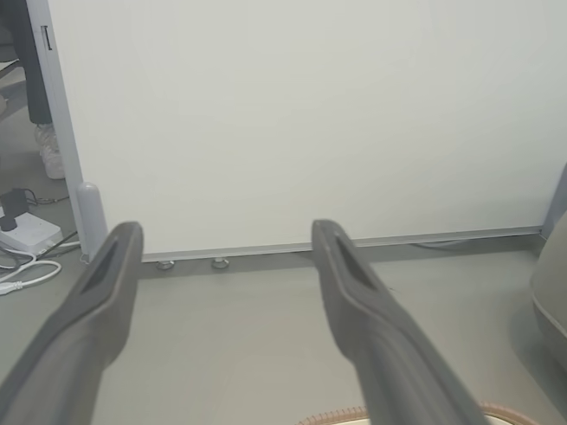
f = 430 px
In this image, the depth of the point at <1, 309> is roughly 30.6 inches.
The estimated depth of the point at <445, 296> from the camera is 34.1 inches.
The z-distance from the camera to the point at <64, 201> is 45.0 inches.
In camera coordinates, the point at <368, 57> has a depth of 27.1 inches.
